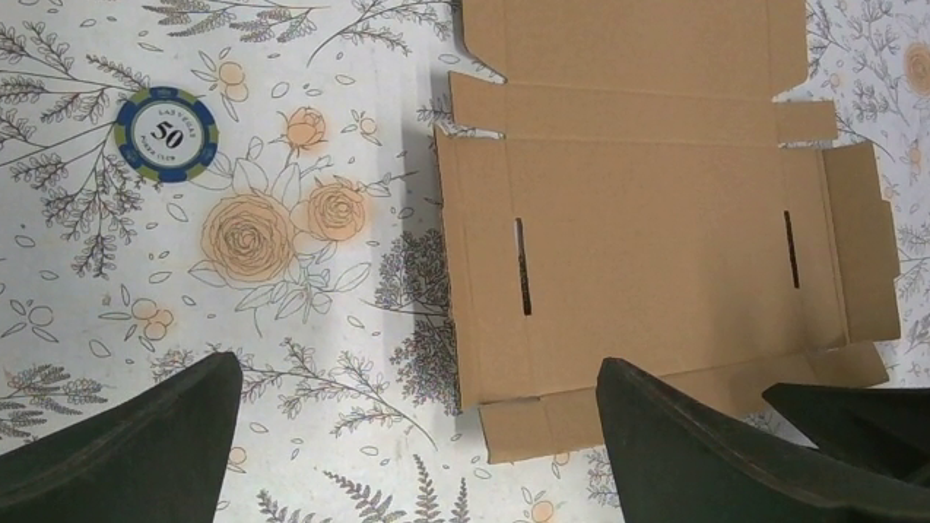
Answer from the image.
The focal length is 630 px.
1. Looking at the image, how far left or right of the fingertips is the small poker chip located at (162, 126)? (Unit: cm)
Left: 10.8 centimetres.
2. how far till the fingertips are even with the box located at (666, 243)
(Unit: cm)
~16.7 centimetres.
3. How far left or right should I steer the arm to line up with the box located at (666, 243)? (Unit: cm)
Right: 13.5 centimetres.
4. Find the distance between the small poker chip located at (162, 126) and the camera. (Unit: cm)
~25.7 centimetres.
